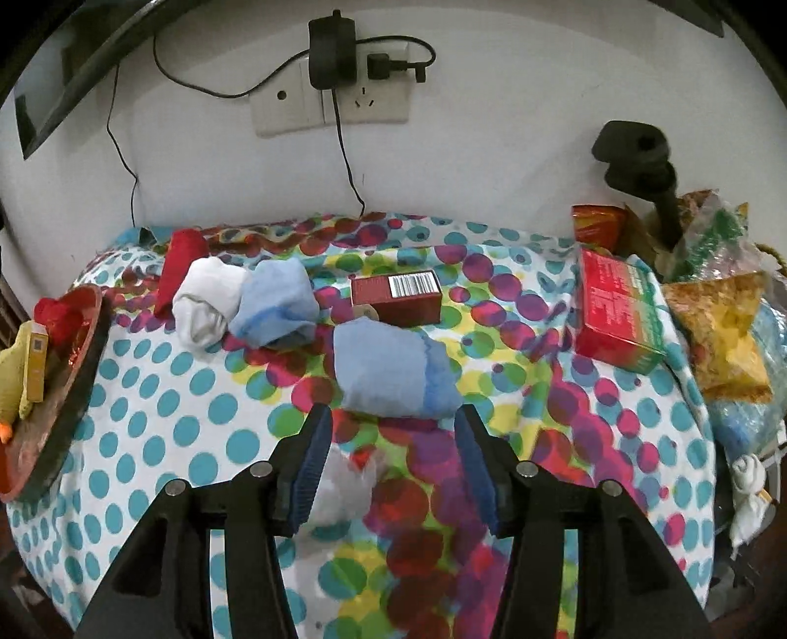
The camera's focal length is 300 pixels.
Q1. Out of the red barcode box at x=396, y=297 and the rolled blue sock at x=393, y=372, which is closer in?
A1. The rolled blue sock

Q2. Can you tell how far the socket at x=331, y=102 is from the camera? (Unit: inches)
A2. 9 in

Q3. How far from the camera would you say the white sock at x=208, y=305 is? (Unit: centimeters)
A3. 20 cm

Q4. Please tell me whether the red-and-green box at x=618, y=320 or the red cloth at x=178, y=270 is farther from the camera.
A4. The red cloth

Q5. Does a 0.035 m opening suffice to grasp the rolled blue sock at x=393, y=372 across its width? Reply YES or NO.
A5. NO

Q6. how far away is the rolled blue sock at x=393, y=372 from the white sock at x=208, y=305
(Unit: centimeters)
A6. 16 cm

